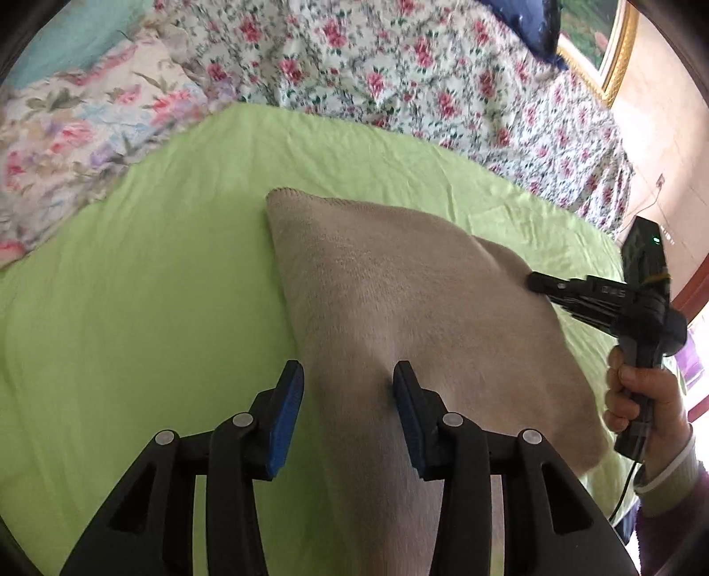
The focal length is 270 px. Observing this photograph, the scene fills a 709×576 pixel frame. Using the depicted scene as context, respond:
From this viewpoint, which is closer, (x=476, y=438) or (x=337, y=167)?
(x=476, y=438)

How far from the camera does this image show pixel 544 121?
0.447m

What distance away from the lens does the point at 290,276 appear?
186mm

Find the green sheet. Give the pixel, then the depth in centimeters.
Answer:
[133, 319], 16.4 centimeters

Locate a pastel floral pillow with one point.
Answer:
(80, 133)

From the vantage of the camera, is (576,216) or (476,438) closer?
(476,438)

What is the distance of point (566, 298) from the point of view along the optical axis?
192 mm

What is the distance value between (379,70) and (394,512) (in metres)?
0.538

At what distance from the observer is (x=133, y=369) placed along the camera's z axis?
14.5cm

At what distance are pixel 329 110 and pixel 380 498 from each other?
54.4 cm

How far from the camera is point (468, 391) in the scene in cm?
14.9

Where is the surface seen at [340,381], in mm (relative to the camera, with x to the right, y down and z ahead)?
(-4, 38, 123)

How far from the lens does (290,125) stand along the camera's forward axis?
370 millimetres

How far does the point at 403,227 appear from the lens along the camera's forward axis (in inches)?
8.98

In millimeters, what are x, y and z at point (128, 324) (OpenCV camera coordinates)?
(-168, 21, 161)

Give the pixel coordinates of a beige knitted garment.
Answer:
(398,301)

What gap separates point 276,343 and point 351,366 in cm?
8.6

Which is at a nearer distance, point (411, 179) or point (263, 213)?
point (263, 213)

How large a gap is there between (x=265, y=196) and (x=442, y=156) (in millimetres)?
365

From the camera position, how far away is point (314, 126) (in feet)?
1.273
